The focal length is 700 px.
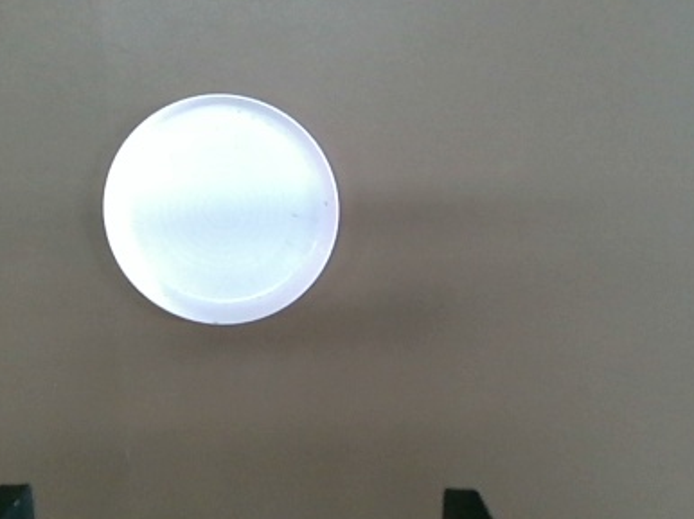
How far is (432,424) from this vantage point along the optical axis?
2.075ft

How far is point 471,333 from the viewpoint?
0.614 m

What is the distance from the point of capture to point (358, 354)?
607 mm

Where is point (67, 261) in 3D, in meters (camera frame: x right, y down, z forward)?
(-0.231, 0.002, 0.558)

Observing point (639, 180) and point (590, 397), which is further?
point (590, 397)

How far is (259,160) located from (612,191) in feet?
0.964

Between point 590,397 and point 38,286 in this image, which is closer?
point 38,286

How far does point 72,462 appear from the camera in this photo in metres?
0.604

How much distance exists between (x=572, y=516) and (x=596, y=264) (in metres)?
0.246

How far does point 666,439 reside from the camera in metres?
0.662

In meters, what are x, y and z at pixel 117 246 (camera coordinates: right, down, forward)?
(-0.183, -0.010, 0.544)

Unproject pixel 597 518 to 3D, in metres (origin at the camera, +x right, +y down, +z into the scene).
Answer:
(0.236, 0.245, 0.677)

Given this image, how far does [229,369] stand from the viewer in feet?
1.961

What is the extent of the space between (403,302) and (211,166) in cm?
19.8

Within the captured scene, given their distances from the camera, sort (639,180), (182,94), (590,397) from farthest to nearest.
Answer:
(590,397), (639,180), (182,94)

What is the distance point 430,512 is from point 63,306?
1.250 ft

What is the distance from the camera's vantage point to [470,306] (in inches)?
23.94

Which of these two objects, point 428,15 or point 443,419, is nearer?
point 428,15

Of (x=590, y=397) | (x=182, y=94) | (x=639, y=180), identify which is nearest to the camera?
(x=182, y=94)

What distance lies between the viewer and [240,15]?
52.6 centimetres

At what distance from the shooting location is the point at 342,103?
552mm

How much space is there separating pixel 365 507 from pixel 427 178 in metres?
0.307

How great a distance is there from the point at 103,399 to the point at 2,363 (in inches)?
3.57
